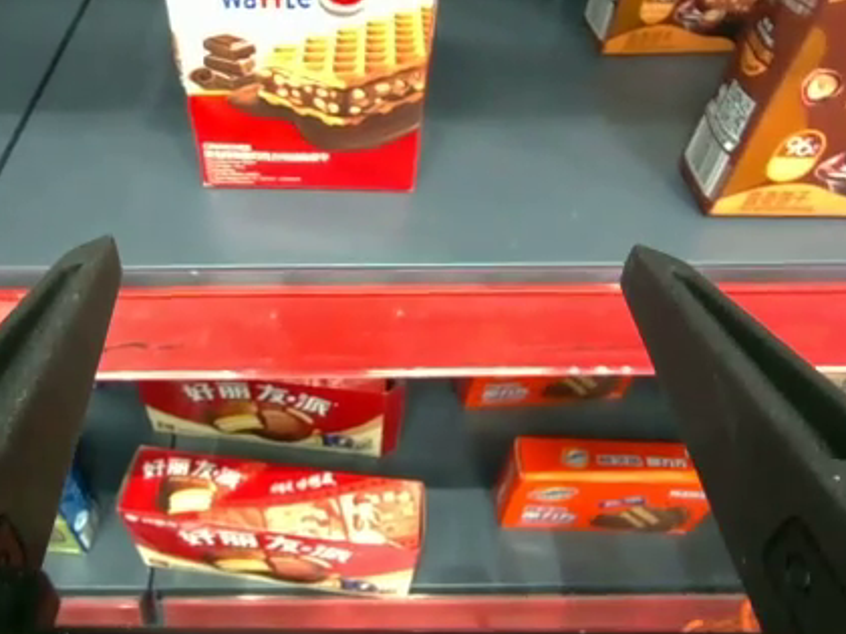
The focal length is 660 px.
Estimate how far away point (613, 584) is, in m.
0.609
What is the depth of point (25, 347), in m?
0.093
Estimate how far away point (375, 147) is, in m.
0.317
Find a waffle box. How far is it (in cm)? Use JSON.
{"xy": [303, 51], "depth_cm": 28.1}
